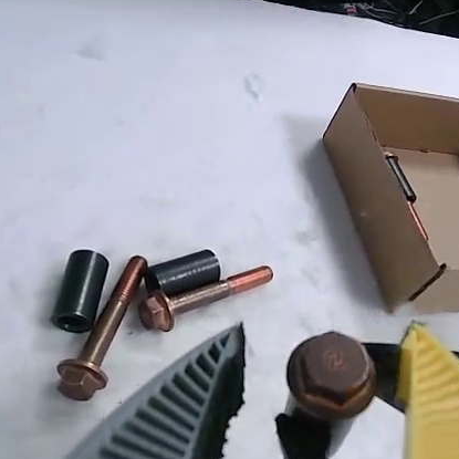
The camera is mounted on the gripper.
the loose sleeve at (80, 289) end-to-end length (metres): 0.038
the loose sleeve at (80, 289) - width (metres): 0.017
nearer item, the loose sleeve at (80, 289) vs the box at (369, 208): loose sleeve
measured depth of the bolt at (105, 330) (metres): 0.214
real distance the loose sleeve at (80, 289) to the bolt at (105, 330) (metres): 0.021
